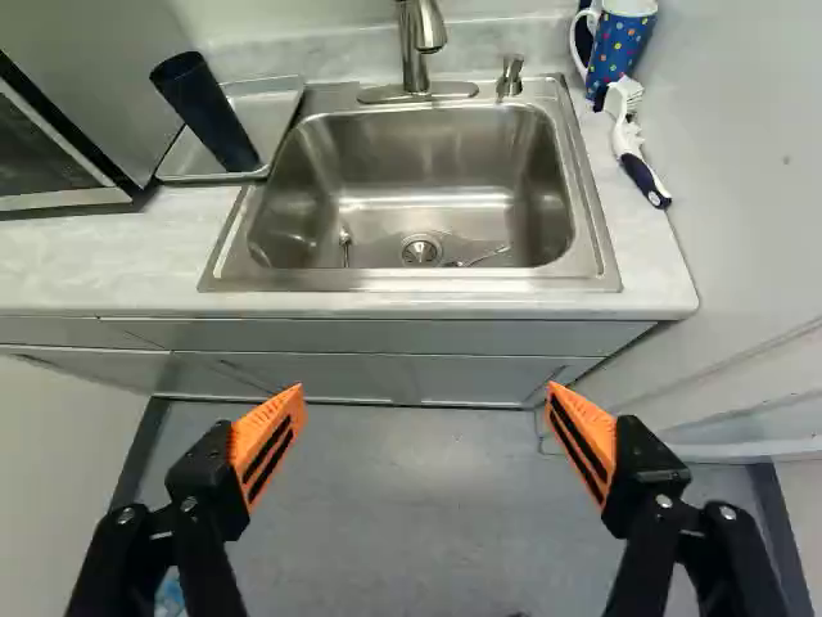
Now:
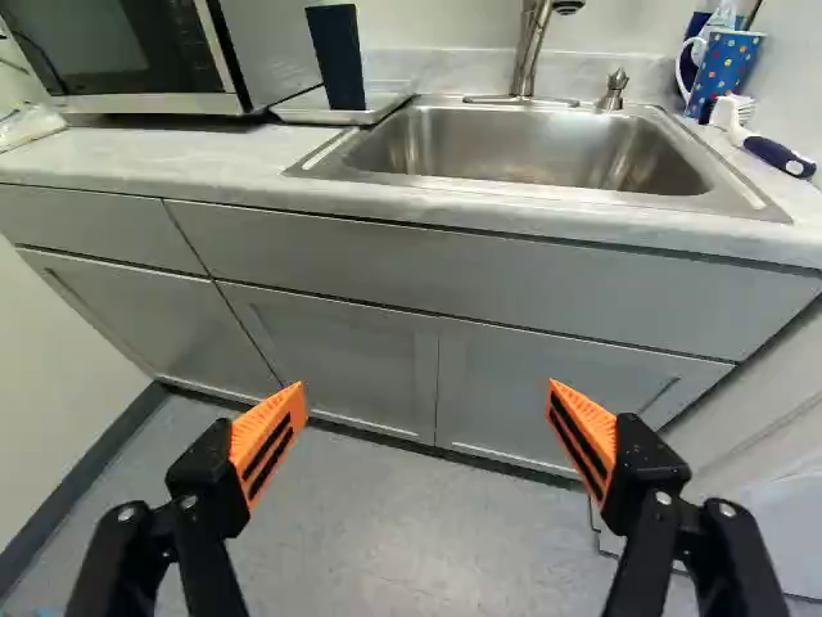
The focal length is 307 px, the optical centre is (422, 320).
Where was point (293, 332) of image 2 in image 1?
[260, 367]
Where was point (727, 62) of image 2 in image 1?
[617, 46]
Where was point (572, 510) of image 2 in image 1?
[521, 427]
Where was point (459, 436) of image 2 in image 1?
[424, 397]
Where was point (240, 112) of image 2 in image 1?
[129, 198]
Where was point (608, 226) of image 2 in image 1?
[478, 312]
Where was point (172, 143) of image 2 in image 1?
[77, 243]
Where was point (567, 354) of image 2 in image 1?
[481, 361]
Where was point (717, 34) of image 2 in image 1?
[606, 13]
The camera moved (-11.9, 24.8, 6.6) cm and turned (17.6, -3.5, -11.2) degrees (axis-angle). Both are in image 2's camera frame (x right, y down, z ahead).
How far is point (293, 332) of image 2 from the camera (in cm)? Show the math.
Match in image 1: (260, 367)
Lens distortion: small
Without the rotation = (260, 367) rotated by (-17.6, 3.5, 11.2) degrees = (255, 434)
Shift in y = 434 − 332 = 102 px
Pixels from centre = 434 − 320 = 114 px
Depth = (focal length × move down − pixels from centre × move ahead) ÷ shift = (307 × 24.8 − 114 × 6.6) ÷ 102 = (7613.6 − 752.4) ÷ 102 = 6861.2 ÷ 102 = 67.3 cm
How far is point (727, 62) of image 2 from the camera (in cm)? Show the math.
Match in image 1: (617, 46)
Lens distortion: too large to triangulate
Depth ≈ 52.5 cm
